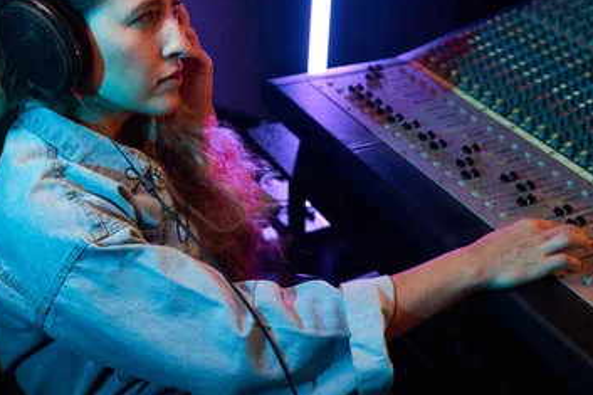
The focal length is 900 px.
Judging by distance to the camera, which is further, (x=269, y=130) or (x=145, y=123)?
(x=269, y=130)

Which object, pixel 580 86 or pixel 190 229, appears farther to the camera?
pixel 580 86

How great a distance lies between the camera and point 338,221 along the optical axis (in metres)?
1.55

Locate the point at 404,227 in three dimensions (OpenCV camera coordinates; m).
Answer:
(0.15, 0.04, 1.21)

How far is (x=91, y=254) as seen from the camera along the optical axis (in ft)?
2.94

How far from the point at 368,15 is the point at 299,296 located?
1399 mm

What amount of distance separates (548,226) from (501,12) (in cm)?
72

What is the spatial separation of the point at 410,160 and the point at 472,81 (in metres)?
0.26

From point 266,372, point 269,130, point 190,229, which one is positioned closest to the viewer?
point 266,372

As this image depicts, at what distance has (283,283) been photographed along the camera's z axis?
1.49 meters

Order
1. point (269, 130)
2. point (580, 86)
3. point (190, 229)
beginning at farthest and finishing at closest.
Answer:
1. point (269, 130)
2. point (580, 86)
3. point (190, 229)

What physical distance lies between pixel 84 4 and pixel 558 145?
0.70 metres

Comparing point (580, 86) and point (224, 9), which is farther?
point (224, 9)

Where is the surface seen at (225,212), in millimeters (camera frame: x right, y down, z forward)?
(-98, 21, 1254)

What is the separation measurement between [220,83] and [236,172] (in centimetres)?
107

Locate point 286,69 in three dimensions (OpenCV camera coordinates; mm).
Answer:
(-28, -349, 2442)

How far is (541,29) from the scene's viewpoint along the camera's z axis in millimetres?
1571

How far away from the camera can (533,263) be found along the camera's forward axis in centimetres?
102

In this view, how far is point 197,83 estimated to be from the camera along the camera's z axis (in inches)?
54.6

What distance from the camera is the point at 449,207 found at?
1.19m

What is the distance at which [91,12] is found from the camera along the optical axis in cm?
100

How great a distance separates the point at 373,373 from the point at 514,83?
2.23 ft

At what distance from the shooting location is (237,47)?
236 centimetres
